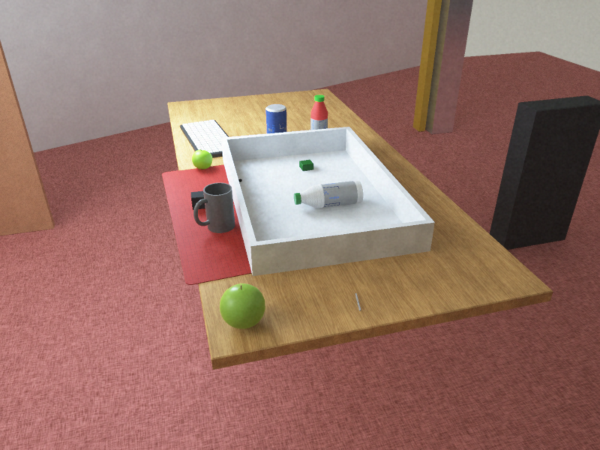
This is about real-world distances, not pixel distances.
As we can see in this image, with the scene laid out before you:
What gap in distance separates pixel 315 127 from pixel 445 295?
2.546 ft

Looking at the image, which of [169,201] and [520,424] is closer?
[169,201]

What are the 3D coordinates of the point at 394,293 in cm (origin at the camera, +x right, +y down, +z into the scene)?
(18.7, 13.6, 101.3)

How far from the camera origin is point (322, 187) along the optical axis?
1.275 m

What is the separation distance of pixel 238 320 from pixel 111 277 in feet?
5.765

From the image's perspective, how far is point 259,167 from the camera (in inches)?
59.66

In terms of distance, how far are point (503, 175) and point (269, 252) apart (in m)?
1.855

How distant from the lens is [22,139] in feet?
8.371

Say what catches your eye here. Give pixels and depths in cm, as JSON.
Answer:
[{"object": "block", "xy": [306, 165], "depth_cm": 148.4}, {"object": "mug", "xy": [217, 208], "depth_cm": 117.0}, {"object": "bottle", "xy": [331, 194], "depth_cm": 127.2}, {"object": "can", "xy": [276, 118], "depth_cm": 160.8}]

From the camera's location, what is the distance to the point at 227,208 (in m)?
1.180

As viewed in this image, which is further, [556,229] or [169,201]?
[556,229]

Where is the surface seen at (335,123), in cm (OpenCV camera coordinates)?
(12.9, -36.7, 184.4)

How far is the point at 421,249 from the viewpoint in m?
1.132

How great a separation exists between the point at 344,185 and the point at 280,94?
0.994m

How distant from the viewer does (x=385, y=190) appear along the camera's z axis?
1.324m

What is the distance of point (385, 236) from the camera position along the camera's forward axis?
1091 mm

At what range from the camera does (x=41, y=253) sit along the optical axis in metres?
2.623
